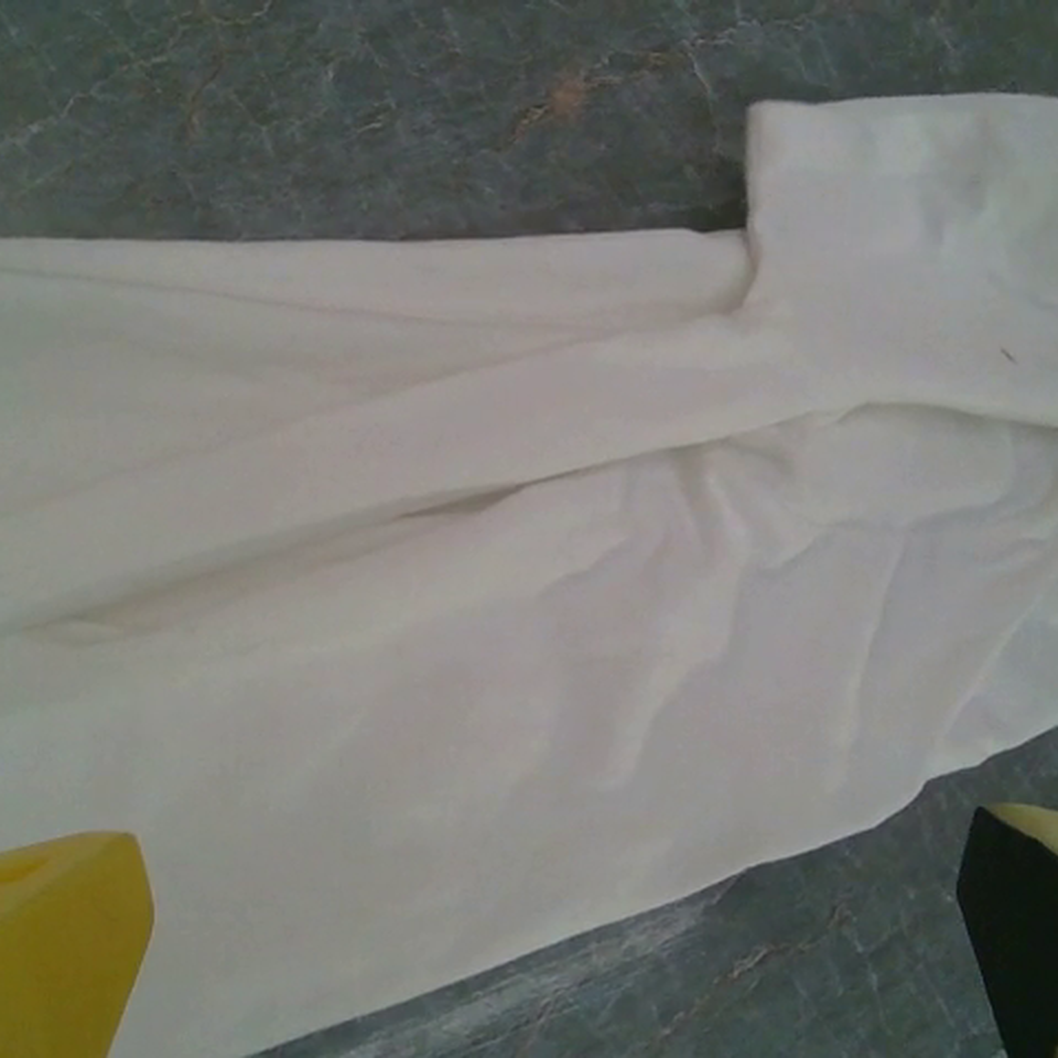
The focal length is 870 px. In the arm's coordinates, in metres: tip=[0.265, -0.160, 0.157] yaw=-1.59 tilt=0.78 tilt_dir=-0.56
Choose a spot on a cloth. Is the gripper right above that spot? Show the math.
Cloth: at (474, 596)
Where the gripper would land: (304, 771)
Offset right in the image ≈ 0.044 m
Offset up in the image ≈ 0.046 m
Image right, in the arm's axes = (cos(yaw), sin(yaw)) = (cos(-1.59), sin(-1.59)) = (-0.019, -1.000)
Image up, in the arm's axes = (-sin(yaw), cos(yaw)) = (1.000, -0.019)
Move = offset right × image right + offset up × image up = 0.044 × (-0.019, -1.000) + 0.046 × (1.000, -0.019) = (0.045, -0.045) m
New position = tip + move = (0.265, -0.160) + (0.045, -0.045) = (0.310, -0.205) m
Distance to move = √(0.045² + (-0.045)²) = 0.064 m
Lined up (within 0.02 m)? 0.064 ≥ 0.02, so no
